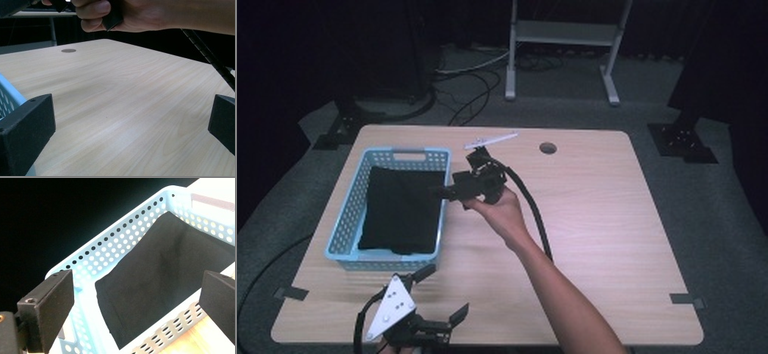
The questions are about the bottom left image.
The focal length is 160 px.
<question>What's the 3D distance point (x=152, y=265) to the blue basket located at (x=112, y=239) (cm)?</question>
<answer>About 9.9 centimetres</answer>
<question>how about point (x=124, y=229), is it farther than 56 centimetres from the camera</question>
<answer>Nope</answer>
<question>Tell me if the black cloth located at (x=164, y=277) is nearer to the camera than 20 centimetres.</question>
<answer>Nope</answer>
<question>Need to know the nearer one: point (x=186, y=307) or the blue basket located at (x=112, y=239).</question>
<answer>Point (x=186, y=307)</answer>
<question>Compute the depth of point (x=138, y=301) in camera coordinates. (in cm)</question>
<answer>About 24.0 centimetres</answer>
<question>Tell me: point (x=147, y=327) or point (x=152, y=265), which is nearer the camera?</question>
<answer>Point (x=147, y=327)</answer>
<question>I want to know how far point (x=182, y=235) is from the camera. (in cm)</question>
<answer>About 28.7 centimetres</answer>
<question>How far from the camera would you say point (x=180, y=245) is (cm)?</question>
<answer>About 27.8 centimetres</answer>
